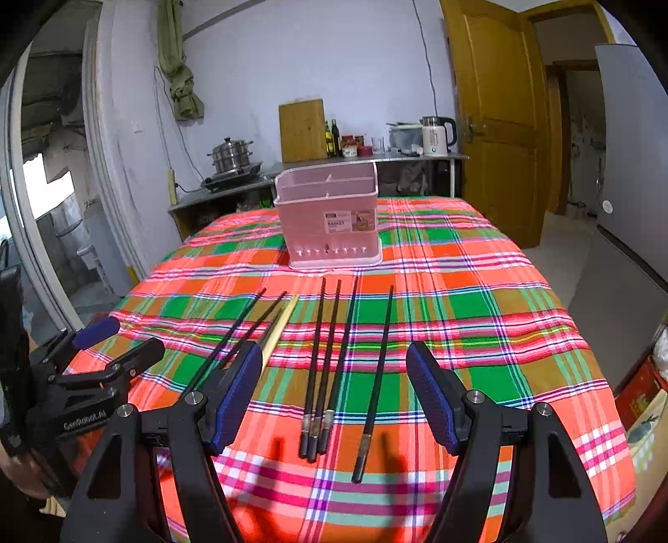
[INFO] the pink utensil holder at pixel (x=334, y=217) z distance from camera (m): 0.35
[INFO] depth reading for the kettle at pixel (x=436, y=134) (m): 1.17
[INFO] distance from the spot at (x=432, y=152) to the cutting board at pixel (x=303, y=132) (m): 0.87
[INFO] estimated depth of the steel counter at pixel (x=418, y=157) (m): 1.24
